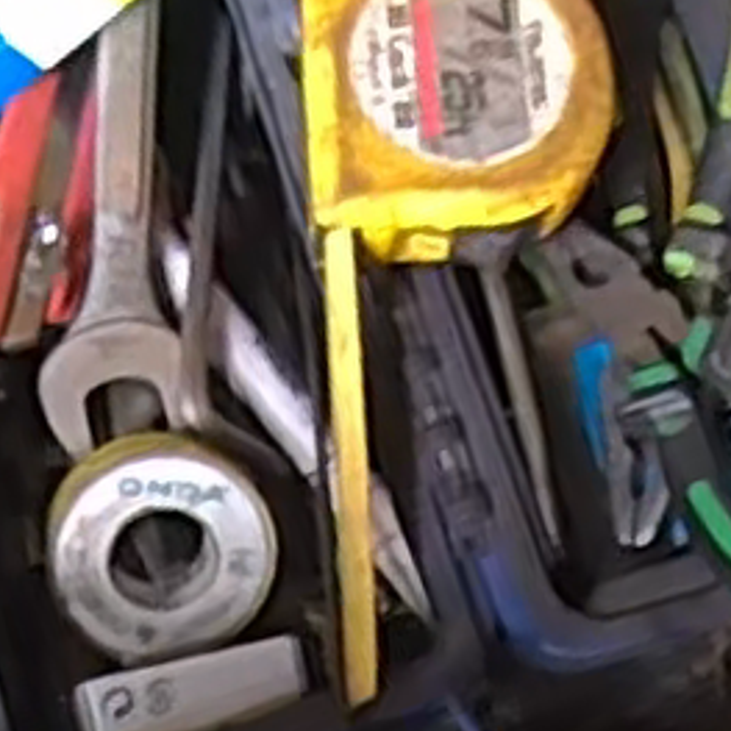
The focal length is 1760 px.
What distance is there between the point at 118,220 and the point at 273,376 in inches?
2.19

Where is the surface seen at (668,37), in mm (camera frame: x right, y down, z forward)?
(84, -90, 486)

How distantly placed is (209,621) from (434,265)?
103 mm

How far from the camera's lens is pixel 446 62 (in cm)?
40.8

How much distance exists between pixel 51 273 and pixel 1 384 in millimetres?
30

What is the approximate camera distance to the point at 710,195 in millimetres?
442

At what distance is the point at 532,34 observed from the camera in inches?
16.14

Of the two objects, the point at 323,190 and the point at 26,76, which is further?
the point at 26,76

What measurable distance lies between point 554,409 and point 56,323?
0.125 m

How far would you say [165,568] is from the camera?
43.1 cm

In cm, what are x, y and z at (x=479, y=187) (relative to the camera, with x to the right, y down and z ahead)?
(2.6, -4.0, 40.0)

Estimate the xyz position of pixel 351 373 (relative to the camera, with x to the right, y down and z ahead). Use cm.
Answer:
(-0.3, 0.2, 39.5)

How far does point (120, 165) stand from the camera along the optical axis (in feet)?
1.481

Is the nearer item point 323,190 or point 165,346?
point 323,190

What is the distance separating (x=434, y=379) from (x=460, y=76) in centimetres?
7.1

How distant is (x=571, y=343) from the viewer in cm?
44.1

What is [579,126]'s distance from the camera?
0.406 meters

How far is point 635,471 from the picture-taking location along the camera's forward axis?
16.76 inches

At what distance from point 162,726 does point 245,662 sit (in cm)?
2.5

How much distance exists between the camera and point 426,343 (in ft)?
1.379
